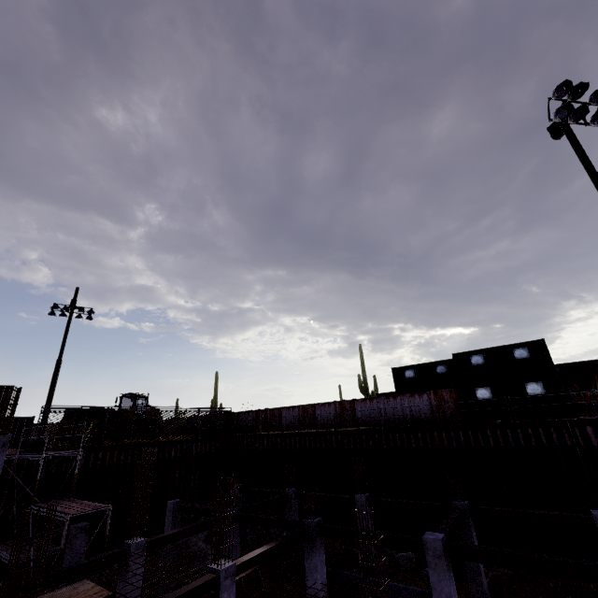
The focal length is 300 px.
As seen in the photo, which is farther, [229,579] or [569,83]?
[569,83]

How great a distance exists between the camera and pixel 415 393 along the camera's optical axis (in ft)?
75.0

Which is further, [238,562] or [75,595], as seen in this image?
[238,562]

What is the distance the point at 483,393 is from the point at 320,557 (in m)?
14.9

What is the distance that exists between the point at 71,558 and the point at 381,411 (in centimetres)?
2006

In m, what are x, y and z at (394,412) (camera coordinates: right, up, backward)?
(7.49, -8.88, -23.38)

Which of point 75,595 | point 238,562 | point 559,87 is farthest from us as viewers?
point 559,87

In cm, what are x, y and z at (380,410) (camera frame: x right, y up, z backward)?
(596, -813, -2178)

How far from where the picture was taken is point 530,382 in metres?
19.1

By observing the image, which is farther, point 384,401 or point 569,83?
point 384,401

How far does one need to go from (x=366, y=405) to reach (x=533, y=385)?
11.5m

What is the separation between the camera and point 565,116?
10.9 m

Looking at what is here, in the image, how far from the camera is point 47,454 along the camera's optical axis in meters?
14.0

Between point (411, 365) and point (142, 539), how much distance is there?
2390cm

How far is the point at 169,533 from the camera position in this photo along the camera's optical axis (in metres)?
12.7

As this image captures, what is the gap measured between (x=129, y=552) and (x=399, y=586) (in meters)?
10.7

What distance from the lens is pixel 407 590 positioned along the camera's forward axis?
11820 mm

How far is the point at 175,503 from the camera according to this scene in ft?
58.3

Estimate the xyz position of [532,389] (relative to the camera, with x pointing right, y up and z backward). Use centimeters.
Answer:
(1479, -572, -1897)

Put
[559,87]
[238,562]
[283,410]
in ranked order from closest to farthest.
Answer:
1. [238,562]
2. [559,87]
3. [283,410]

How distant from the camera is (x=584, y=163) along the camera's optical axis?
36.2 ft

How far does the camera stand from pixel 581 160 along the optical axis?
36.6 ft

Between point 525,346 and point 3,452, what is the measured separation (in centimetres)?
2855
